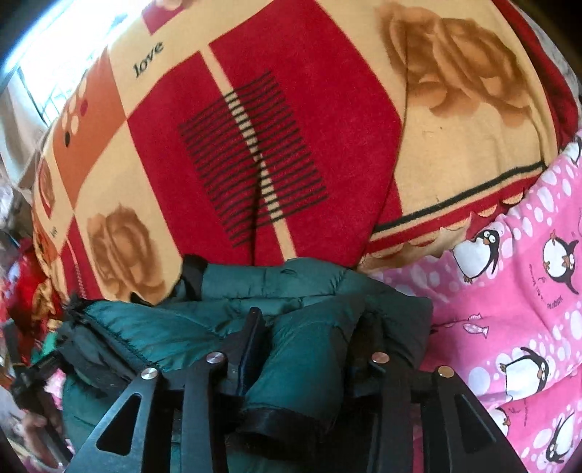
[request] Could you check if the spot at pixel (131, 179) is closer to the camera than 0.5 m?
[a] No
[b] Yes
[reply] b
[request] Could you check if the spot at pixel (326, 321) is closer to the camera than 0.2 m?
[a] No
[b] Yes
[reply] b
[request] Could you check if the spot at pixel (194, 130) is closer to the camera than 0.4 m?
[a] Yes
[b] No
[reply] a
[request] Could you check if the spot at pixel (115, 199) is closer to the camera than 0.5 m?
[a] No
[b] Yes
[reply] b
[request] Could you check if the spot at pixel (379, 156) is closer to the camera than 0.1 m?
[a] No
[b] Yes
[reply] a
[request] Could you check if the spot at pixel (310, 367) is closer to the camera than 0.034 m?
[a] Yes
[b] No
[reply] b
